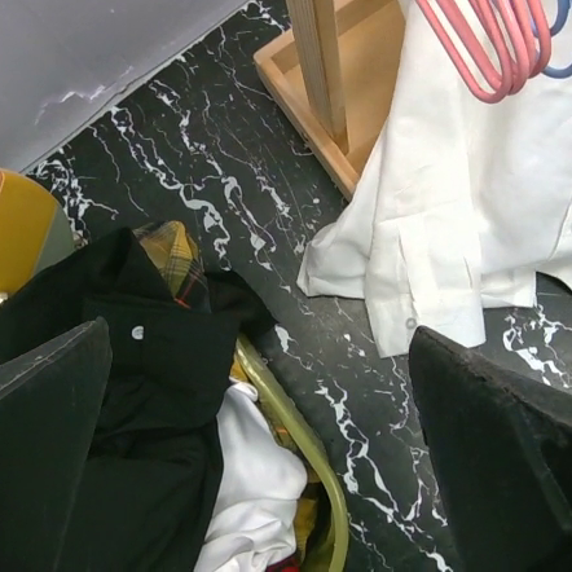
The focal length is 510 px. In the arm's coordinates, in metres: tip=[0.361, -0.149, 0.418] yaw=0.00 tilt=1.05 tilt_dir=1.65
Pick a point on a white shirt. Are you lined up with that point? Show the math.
White shirt: at (480, 197)
Going straight down, the gripper lands at: (315, 348)
Gap right in the picture ~ 0.150 m
Gap up in the picture ~ 0.129 m
Picture right, in the arm's axes = (cos(yaw), sin(yaw)) = (cos(0.00), sin(0.00)) = (1.000, 0.000)
Picture up, in the arm's axes = (-sin(yaw), cos(yaw)) = (0.000, 1.000)
Move = gap right * picture right + gap up * picture up = 0.150 * (1.000, 0.000) + 0.129 * (0.000, 1.000) = (0.150, 0.129) m
New position = tip + move = (0.361, -0.149) + (0.150, 0.129) = (0.511, -0.020) m
Length of the move = sqrt(0.150**2 + 0.129**2) = 0.198 m
Lined up (within 0.02 m)? 0.198 >= 0.02, so no
